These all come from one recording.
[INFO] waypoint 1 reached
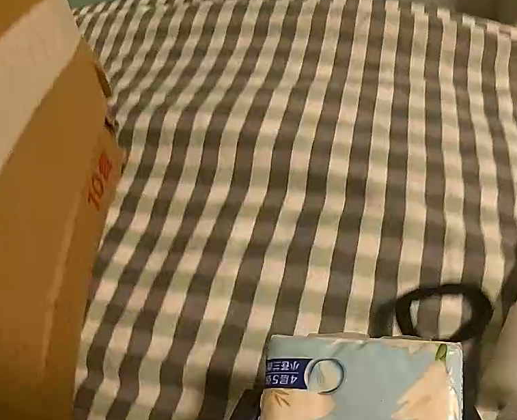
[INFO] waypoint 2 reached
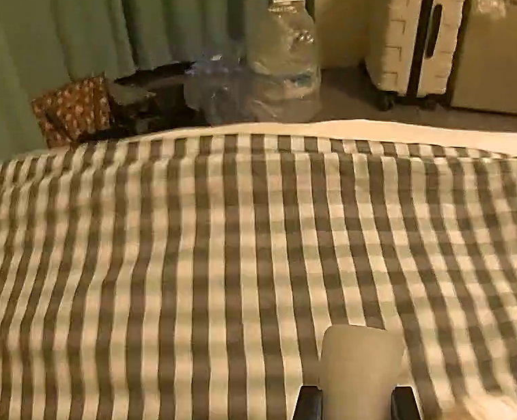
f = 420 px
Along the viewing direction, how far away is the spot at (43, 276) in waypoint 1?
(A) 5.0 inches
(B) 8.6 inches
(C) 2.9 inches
(A)
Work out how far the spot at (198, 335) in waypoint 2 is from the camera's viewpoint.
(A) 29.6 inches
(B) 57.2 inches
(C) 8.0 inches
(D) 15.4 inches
(C)
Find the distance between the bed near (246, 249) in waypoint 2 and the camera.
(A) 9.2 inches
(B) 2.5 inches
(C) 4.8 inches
(A)
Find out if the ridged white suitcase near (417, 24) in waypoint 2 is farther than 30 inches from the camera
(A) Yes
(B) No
(A)
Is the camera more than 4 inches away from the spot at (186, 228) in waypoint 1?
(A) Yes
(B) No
(A)
